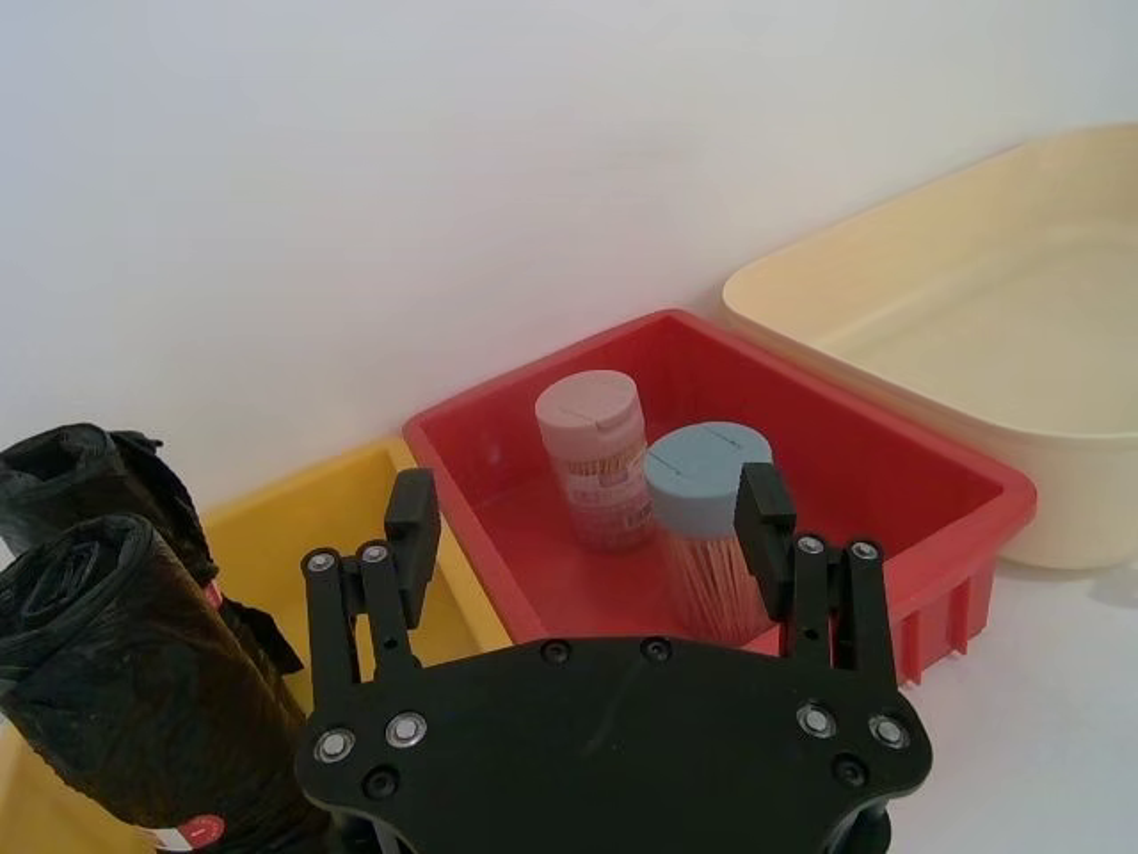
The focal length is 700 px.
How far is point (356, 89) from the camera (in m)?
0.32
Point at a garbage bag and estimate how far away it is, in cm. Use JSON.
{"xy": [77, 472], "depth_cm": 22.2}
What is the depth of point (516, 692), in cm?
11.0
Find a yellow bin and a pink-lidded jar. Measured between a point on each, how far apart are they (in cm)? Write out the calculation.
Yellow bin: at (329, 506), depth ~ 39.2 cm
Pink-lidded jar: at (591, 417), depth ~ 34.2 cm
Offset in the image plane ~ 15.3 cm
Depth offset = 39.2 - 34.2 = 5.0 cm
Total distance = sqrt(offset in the image plane**2 + depth offset**2) = sqrt(15.3**2 + 5.0**2) = 16.1 cm
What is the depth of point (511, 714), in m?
0.11
